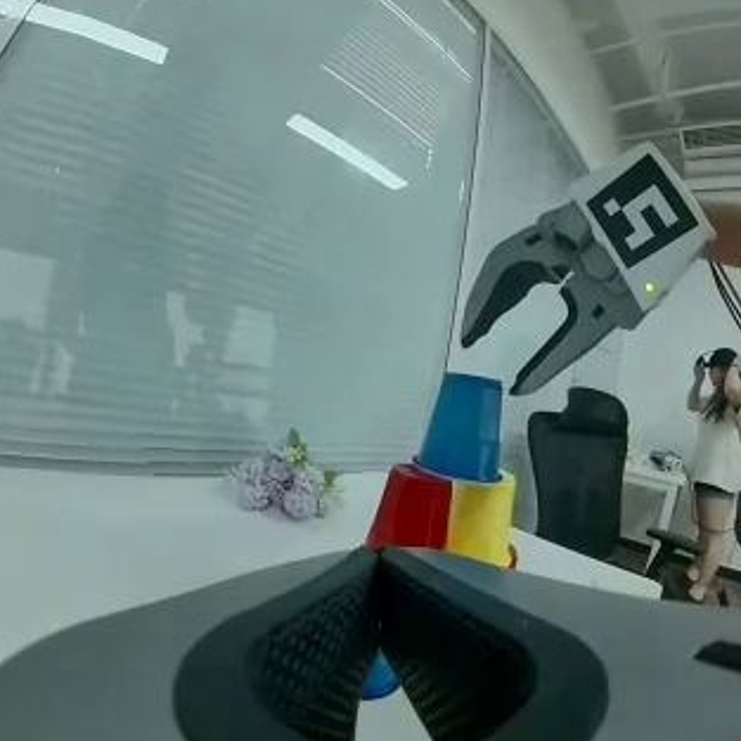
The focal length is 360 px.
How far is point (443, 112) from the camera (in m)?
0.853
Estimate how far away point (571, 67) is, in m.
1.534
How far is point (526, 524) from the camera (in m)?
1.416
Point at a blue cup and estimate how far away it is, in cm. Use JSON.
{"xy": [460, 446], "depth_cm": 25.7}
